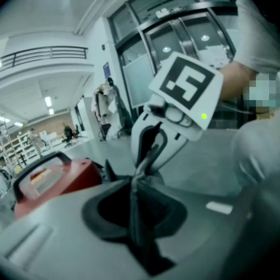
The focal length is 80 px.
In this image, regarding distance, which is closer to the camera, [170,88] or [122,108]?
[170,88]

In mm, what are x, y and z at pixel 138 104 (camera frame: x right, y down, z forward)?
(-24, -908, 2022)

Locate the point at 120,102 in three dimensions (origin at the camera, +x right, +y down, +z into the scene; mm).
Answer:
(-418, -848, 1694)

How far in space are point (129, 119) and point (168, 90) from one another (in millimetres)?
1801

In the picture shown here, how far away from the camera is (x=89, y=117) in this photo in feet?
7.900

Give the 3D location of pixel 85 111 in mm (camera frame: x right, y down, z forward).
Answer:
(-1832, -975, 2364)

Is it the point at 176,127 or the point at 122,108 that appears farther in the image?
the point at 122,108

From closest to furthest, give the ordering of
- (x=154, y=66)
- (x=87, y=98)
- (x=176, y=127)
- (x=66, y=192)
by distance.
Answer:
(x=66, y=192), (x=176, y=127), (x=154, y=66), (x=87, y=98)

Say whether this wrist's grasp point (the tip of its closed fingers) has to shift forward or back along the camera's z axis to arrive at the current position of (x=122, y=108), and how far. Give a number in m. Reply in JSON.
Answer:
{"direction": "forward", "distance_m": 1.606}

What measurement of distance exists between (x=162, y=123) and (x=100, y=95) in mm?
2330

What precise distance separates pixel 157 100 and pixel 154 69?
6.668 ft

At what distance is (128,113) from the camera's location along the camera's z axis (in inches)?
71.90

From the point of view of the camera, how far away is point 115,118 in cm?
187.9

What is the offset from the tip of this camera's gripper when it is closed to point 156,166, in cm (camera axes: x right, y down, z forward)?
(3.4, -0.5, 3.5)

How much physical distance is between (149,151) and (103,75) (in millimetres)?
2778

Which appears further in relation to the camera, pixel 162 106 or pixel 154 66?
pixel 154 66

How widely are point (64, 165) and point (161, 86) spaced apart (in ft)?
0.788

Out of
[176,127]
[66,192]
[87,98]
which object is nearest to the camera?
[66,192]

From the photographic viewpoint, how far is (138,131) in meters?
0.162

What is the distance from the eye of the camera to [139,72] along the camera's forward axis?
1.687m

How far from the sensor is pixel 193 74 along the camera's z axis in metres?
0.075

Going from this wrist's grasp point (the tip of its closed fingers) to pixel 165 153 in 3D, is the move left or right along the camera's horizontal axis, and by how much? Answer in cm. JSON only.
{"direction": "right", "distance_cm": 4.8}

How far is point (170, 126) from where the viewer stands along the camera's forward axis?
13.2 cm

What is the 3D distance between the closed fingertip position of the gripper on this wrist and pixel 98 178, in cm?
7.5

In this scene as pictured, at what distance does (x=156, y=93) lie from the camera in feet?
0.366

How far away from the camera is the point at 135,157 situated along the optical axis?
6.47 inches

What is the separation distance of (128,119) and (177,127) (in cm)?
178.0
